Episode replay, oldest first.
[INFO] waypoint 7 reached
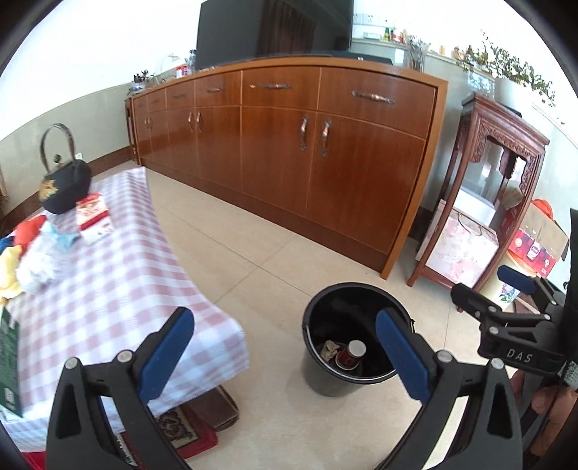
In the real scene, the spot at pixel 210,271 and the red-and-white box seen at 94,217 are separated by 62.2 cm, point to point.
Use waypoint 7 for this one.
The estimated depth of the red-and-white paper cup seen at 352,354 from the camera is 50.3 cm.
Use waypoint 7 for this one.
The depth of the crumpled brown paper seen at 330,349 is 55.6 cm.
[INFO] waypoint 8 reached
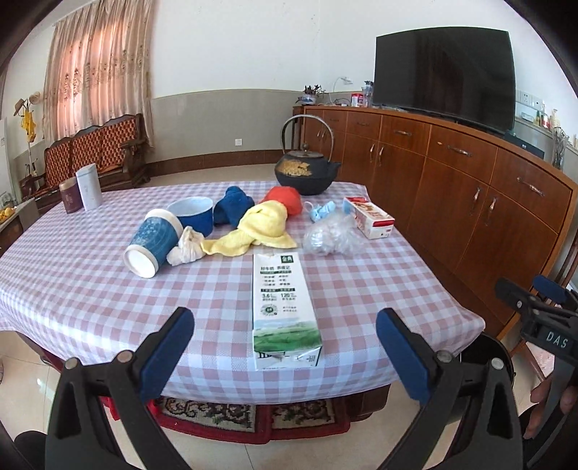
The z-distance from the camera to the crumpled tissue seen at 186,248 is 27.8 cm.
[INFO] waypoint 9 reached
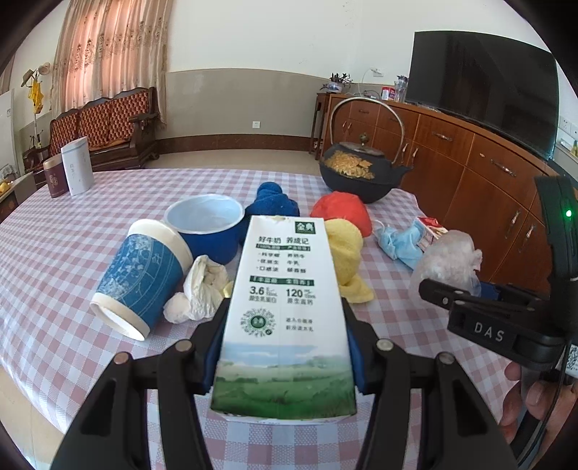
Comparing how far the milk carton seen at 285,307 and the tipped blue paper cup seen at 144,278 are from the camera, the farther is the tipped blue paper cup.
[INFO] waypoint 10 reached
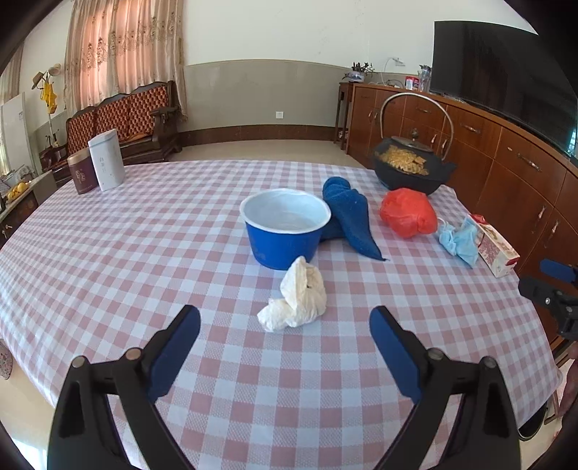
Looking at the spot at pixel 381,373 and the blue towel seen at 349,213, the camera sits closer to the spot at pixel 381,373.
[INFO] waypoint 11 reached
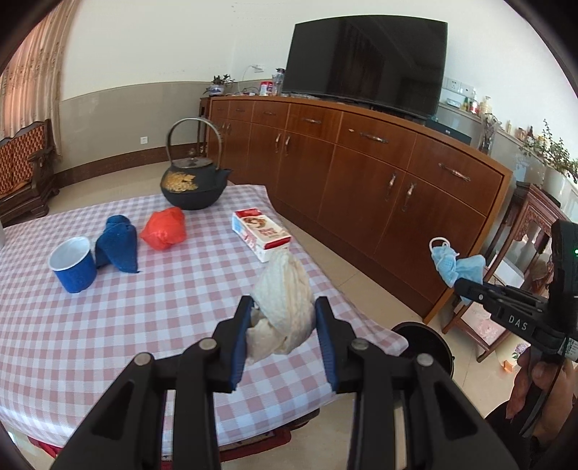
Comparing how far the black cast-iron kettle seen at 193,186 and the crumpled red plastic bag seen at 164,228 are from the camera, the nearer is the crumpled red plastic bag.
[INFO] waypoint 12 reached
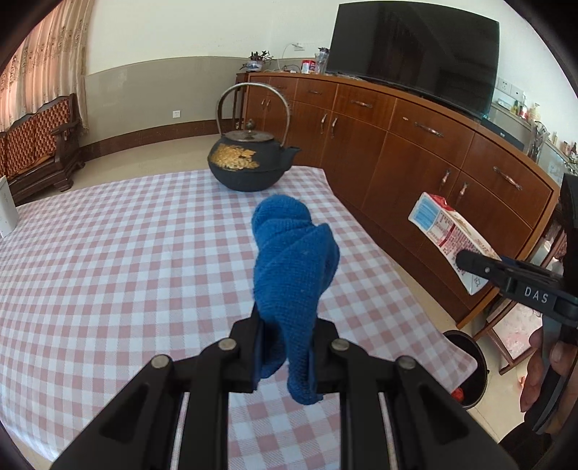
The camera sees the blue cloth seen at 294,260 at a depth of 8.9 cm.
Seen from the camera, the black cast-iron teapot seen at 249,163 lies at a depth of 32.4 cm.
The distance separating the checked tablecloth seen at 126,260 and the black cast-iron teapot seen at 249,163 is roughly 22.8 cm.
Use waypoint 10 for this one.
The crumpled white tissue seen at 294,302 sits 14.9 cm from the camera.
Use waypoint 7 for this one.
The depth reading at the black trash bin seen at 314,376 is 44.3 cm.
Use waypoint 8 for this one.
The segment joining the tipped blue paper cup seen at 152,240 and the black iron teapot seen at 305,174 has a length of 34.1 cm.
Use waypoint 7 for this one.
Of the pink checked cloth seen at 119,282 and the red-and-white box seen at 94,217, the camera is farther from the red-and-white box.
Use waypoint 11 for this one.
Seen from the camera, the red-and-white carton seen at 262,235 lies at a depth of 33.2 cm.
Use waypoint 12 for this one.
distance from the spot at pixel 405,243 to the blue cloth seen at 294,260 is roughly 101.4 cm
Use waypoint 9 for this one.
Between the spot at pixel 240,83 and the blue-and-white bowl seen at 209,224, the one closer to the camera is the blue-and-white bowl seen at 209,224.
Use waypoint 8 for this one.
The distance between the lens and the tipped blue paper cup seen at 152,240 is 25.3 cm.
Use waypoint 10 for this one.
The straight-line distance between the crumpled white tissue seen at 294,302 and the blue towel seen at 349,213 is 12.8 cm.
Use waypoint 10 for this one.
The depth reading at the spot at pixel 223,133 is 221.2 cm.
